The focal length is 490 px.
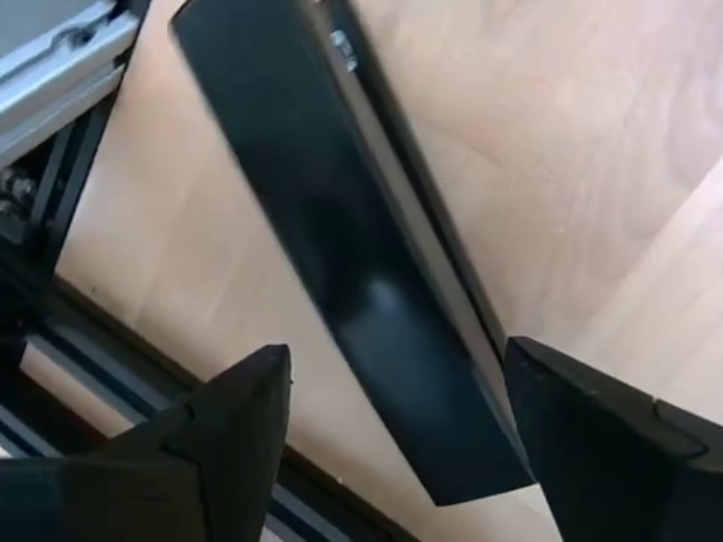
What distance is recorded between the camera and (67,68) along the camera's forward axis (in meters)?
0.16

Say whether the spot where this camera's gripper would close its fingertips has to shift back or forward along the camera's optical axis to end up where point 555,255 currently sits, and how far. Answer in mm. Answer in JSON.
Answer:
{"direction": "forward", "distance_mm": 42}

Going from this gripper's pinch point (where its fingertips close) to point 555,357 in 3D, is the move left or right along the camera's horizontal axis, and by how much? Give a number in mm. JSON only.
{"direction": "right", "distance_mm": 29}

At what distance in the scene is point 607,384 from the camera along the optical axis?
0.262ft

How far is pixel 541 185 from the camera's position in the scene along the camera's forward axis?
149mm

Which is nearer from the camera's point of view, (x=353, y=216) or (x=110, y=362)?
(x=353, y=216)

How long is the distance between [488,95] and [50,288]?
18.3 centimetres

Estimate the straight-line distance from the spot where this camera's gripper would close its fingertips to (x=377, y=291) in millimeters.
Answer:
15

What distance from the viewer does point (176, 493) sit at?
5.2 centimetres

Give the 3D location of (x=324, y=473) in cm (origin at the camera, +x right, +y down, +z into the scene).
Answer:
(-1.4, 7.8, 18.6)

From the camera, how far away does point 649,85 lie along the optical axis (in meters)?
0.14

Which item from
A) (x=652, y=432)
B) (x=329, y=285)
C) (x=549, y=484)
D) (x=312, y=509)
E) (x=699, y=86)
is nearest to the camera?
(x=652, y=432)

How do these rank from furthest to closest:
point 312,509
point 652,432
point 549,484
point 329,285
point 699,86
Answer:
1. point 312,509
2. point 699,86
3. point 329,285
4. point 549,484
5. point 652,432

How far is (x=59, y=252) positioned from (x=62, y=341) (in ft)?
0.14

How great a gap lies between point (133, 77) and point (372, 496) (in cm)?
18.4

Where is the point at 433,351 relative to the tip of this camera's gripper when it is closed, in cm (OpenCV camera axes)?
(0.9, 0.0, 0.5)

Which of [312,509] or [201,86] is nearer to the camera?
[201,86]

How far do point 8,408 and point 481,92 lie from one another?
22.4 centimetres

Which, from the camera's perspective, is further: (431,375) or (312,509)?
(312,509)

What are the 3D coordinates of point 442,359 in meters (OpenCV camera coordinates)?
(0.019, 0.021, 0.115)

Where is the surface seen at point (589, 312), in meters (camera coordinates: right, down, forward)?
(0.070, 0.013, 0.150)

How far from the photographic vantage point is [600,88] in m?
0.14

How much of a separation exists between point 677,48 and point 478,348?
0.10m

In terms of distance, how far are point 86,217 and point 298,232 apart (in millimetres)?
139

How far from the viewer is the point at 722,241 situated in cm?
13.7

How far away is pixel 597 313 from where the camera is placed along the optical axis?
15.0cm

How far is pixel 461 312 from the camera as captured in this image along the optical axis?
0.12m
